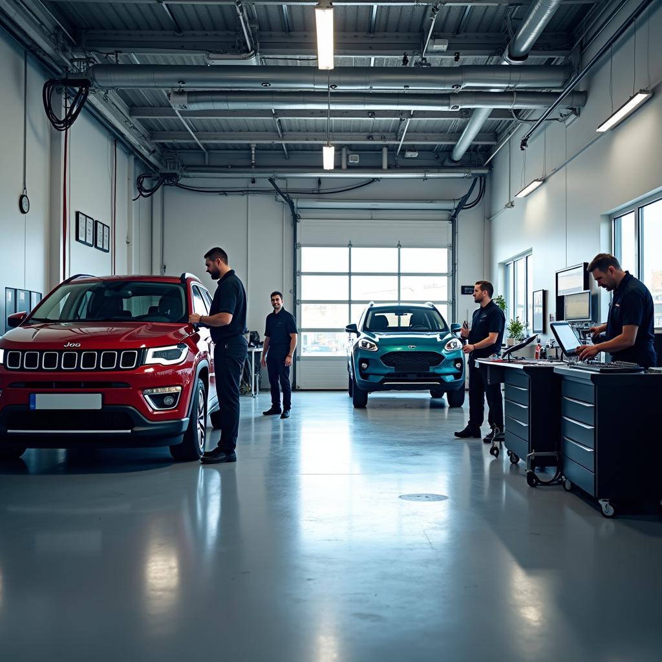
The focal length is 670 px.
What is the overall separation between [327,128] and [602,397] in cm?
977

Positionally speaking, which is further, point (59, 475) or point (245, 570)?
point (59, 475)

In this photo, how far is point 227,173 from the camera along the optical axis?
14.8 metres

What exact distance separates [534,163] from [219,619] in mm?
11292

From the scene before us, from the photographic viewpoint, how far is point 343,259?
51.9ft

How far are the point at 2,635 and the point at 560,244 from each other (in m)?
10.0

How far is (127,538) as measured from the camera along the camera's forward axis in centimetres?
345

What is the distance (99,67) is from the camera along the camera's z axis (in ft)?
30.2

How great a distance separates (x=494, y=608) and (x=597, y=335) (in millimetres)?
3644

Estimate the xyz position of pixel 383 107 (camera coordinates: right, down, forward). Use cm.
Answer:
(78, -336, 1001)

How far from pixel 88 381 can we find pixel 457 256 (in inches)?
479

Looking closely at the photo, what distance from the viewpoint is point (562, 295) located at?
34.3 ft

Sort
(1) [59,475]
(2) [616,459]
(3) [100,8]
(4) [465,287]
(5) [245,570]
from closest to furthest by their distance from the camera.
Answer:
1. (5) [245,570]
2. (2) [616,459]
3. (1) [59,475]
4. (3) [100,8]
5. (4) [465,287]

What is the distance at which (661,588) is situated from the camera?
274 cm

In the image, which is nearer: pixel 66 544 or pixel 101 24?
pixel 66 544

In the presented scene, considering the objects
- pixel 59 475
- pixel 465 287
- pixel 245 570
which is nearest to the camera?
pixel 245 570

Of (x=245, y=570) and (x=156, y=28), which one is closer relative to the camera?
(x=245, y=570)

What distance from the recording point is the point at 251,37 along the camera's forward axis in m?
9.20

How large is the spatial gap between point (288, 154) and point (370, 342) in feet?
24.0

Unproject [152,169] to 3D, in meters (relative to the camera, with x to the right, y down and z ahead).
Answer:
(-3.96, -3.58, 14.79)

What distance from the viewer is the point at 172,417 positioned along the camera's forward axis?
5.09 meters

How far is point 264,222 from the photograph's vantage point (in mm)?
15586

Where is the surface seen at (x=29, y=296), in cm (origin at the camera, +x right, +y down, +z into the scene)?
(-393, -45, 866)
